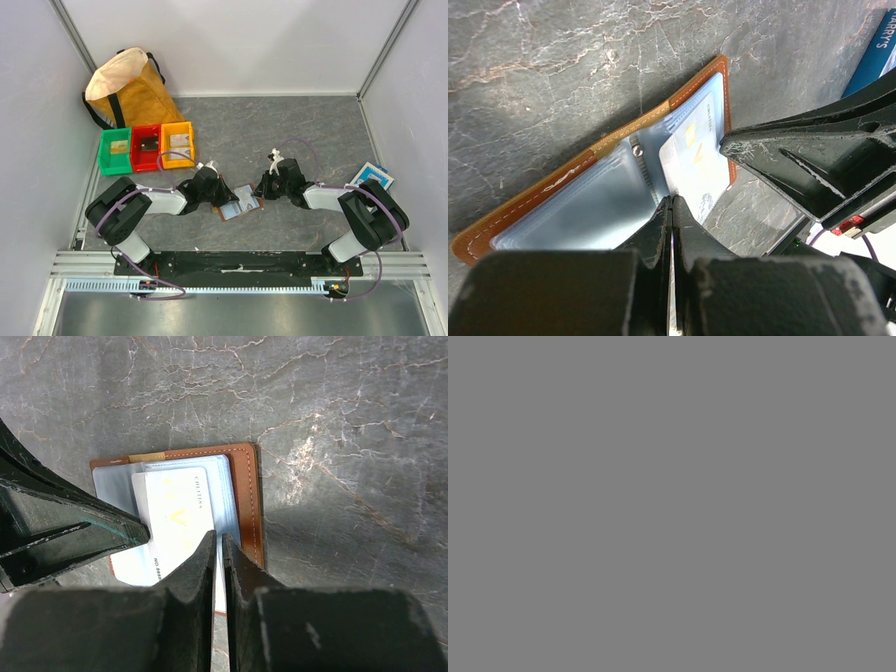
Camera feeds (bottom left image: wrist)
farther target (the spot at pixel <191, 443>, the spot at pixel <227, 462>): the spot at pixel <191, 443>
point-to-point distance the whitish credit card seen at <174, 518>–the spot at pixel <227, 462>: 5 cm
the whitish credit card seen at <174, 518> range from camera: 17 cm
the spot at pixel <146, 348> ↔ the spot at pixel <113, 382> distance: 4 cm
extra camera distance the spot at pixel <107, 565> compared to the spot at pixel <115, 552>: 8 cm
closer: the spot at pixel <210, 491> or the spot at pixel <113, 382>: the spot at pixel <210, 491>
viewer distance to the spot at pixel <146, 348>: 17 cm
